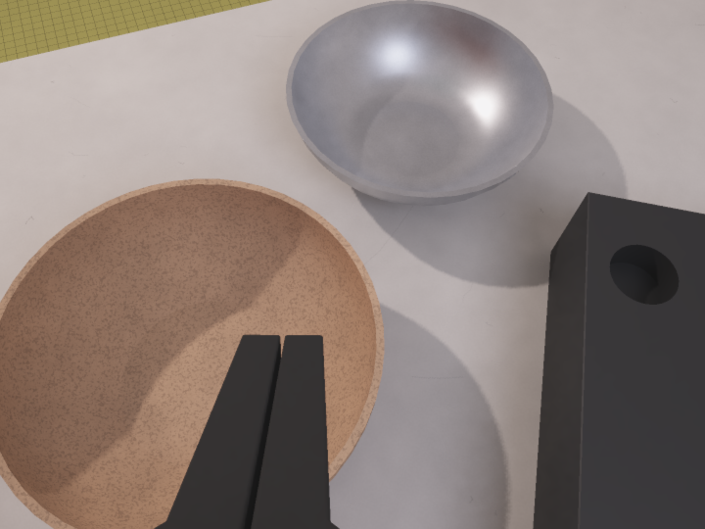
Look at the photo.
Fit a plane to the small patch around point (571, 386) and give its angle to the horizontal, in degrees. 90
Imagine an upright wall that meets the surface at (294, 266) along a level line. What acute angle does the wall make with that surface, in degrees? 41
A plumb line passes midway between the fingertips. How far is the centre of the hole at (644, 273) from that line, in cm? 16.4
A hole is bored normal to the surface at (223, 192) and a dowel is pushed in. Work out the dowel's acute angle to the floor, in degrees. 2
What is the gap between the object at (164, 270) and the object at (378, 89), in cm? 3.1
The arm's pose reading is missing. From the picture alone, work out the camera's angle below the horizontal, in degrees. 61
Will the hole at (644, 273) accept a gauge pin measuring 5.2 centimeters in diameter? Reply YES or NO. NO
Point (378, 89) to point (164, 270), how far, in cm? 17.2
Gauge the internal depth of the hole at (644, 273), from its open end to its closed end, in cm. 1.6
